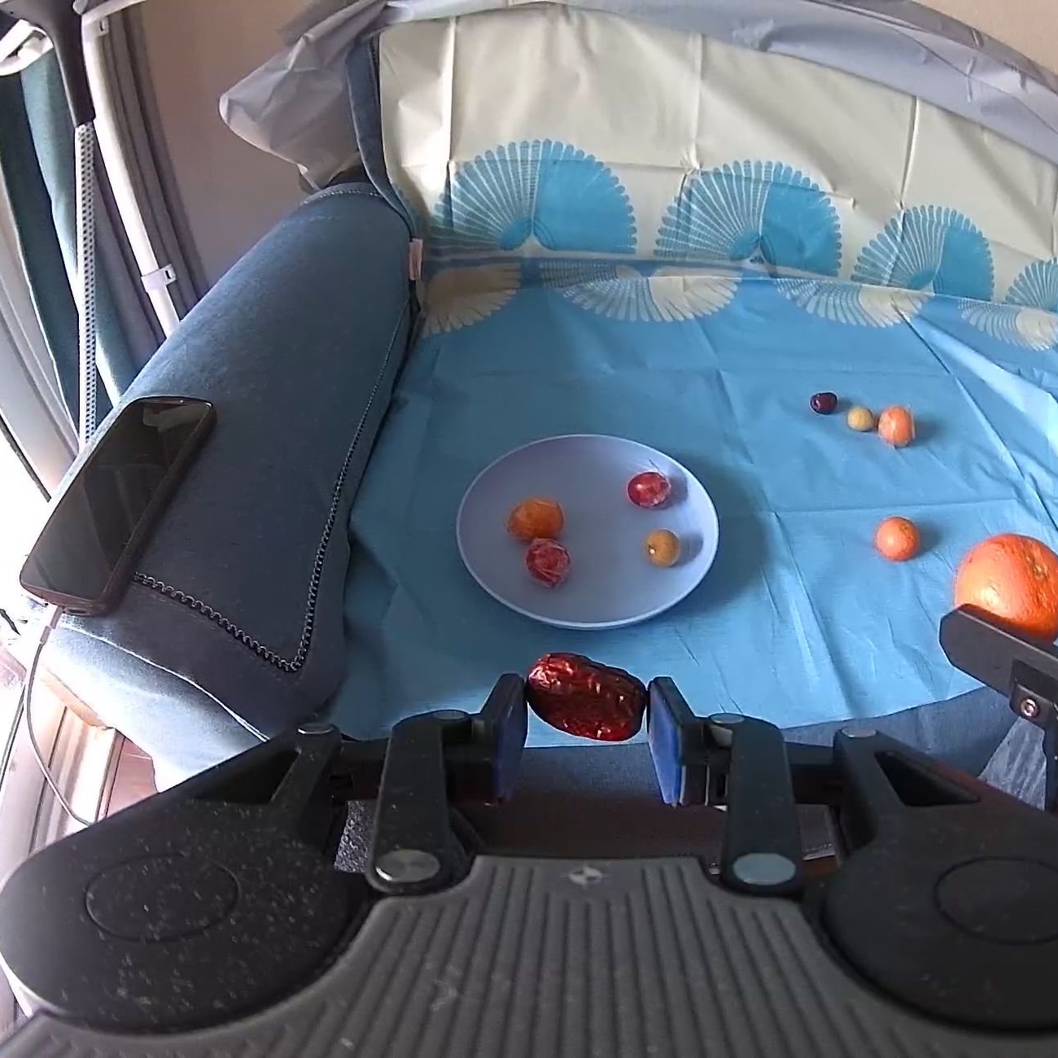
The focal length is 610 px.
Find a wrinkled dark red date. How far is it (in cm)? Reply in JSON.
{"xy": [587, 699], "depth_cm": 14.0}
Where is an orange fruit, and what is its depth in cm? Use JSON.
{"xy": [1007, 574], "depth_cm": 13.4}
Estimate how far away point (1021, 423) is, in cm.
59.4
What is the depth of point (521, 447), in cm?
50.7
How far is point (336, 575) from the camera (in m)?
0.415
